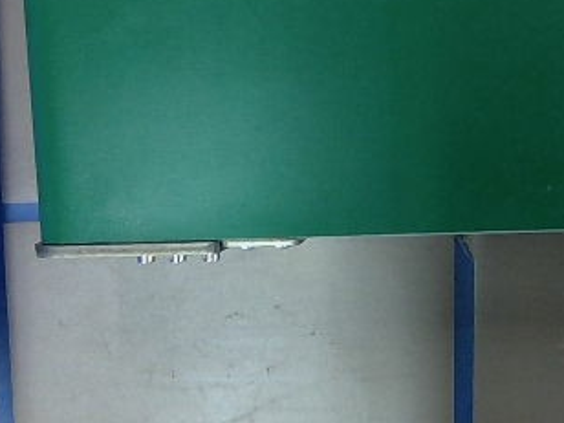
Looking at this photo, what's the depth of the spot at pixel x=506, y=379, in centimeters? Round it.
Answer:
I'd say 43 cm.
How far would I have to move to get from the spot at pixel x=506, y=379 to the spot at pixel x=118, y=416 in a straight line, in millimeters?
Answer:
Somewhere around 203 mm.
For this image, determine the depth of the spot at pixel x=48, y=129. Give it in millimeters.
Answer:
376 mm or so.
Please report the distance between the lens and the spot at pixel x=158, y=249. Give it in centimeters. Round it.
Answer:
Estimated at 37 cm.
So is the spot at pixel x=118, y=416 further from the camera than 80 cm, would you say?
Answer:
no
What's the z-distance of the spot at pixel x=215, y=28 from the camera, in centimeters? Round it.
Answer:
Close to 36 cm.
